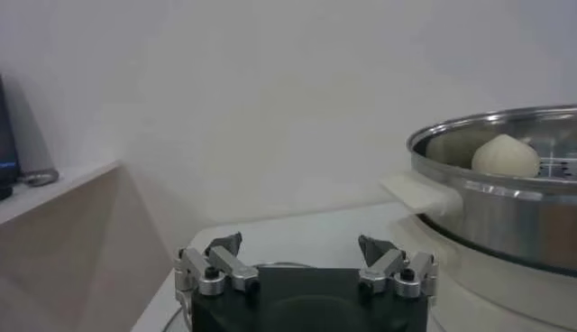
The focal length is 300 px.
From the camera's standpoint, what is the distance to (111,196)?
0.756 meters

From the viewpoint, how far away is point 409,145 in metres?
0.349

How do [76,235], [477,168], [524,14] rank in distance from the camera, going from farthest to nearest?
[76,235]
[524,14]
[477,168]

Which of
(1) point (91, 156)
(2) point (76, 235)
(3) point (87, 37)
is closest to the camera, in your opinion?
(3) point (87, 37)

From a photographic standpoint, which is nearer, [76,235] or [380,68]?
[380,68]

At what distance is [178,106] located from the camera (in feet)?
2.231

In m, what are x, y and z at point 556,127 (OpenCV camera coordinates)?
(0.358, -0.058, 0.393)

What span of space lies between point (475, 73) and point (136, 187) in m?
0.813

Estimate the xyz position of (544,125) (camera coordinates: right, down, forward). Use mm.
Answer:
(346, -61, 398)

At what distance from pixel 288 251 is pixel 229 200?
228 mm

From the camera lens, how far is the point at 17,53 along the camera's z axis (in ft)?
2.243

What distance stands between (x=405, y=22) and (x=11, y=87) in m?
0.910

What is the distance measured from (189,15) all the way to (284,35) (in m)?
0.207

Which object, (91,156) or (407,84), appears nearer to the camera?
(407,84)

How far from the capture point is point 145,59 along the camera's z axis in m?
0.660

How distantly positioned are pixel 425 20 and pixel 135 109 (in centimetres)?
65.8

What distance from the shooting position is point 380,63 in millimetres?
616

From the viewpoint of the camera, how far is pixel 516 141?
0.380 metres

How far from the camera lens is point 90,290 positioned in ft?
2.762

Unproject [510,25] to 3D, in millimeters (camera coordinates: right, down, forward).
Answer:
(433, -283, 575)

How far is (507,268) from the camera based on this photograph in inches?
9.44

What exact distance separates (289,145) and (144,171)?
0.366 metres

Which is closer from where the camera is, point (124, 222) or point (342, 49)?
point (342, 49)
